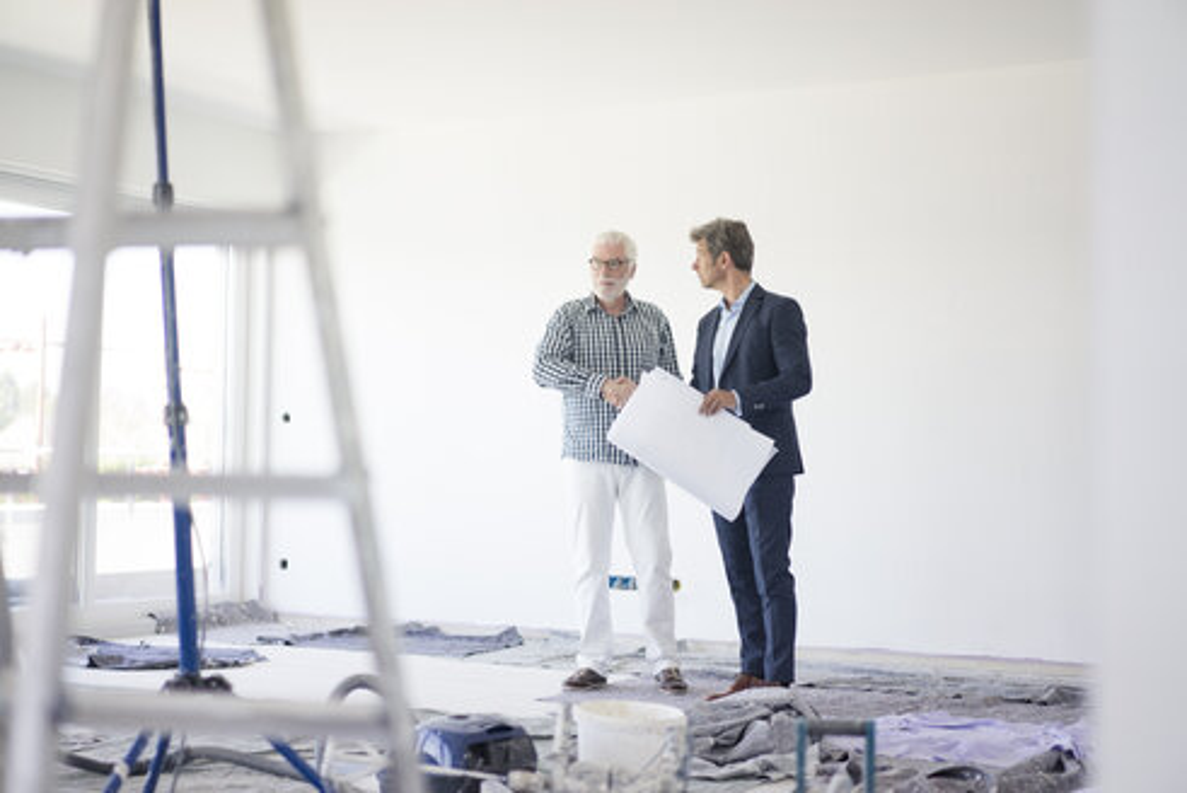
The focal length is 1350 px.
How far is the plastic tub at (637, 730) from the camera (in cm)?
228.3
